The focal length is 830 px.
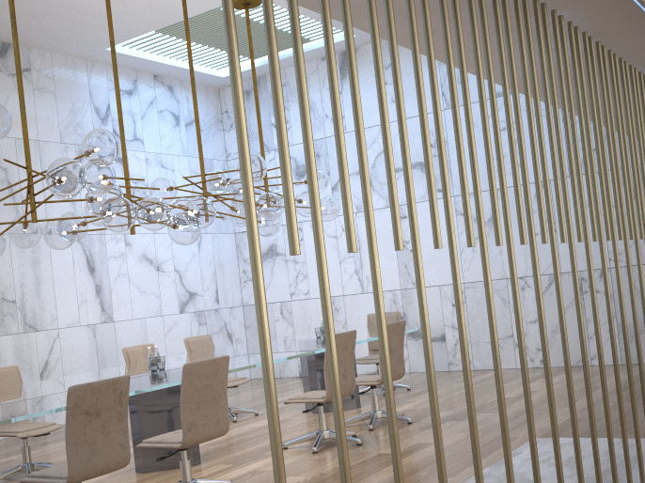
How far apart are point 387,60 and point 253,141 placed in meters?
2.71

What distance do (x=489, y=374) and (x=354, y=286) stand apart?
2647mm

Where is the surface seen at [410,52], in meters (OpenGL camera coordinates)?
(1.28, 2.77, -12.44)

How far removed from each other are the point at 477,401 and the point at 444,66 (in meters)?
5.26

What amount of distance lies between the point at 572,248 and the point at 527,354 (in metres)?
8.44

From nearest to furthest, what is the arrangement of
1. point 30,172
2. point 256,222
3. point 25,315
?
point 256,222, point 30,172, point 25,315

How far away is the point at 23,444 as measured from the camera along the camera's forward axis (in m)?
7.23

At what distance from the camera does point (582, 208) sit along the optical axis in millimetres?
3662

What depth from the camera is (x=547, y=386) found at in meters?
3.02

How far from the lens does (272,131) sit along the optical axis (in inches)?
542

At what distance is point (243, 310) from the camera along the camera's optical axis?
14.1m

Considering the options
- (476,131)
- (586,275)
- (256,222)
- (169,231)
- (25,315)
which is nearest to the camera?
(256,222)

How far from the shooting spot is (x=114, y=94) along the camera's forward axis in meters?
12.2

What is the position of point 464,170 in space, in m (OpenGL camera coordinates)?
(0.43, 0.21, -2.56)

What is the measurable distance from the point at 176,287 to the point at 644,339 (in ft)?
21.8

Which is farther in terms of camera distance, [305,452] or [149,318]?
[149,318]

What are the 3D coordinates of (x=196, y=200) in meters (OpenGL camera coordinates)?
(-1.08, 0.35, -7.17)

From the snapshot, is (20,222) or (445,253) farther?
(445,253)

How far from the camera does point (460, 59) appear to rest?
267 centimetres

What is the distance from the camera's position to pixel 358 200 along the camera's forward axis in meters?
12.9

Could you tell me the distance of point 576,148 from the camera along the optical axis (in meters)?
3.68

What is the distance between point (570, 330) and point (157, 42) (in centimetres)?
690

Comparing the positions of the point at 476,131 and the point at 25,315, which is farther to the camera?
the point at 476,131
